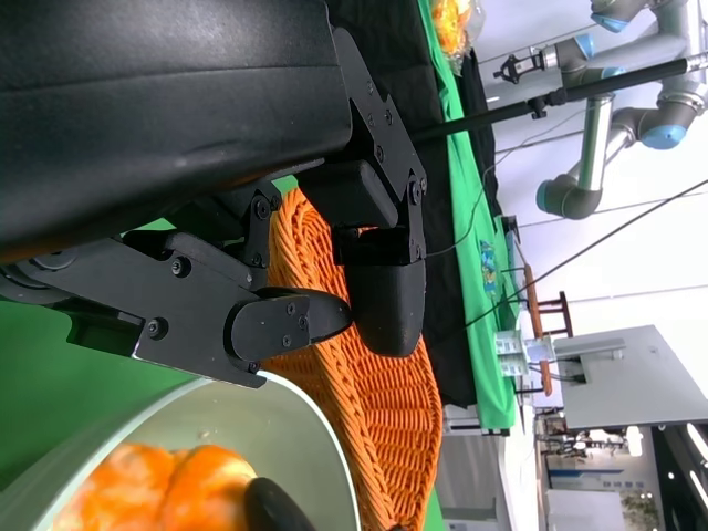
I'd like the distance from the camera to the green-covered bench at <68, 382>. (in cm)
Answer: 20.4 centimetres
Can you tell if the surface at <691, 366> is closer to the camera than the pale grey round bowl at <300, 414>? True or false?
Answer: false
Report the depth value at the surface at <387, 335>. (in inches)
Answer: 6.4 inches
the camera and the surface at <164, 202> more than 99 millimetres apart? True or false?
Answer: false
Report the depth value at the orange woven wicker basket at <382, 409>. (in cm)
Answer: 46.1 centimetres
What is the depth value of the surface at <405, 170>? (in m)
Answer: 0.135 metres
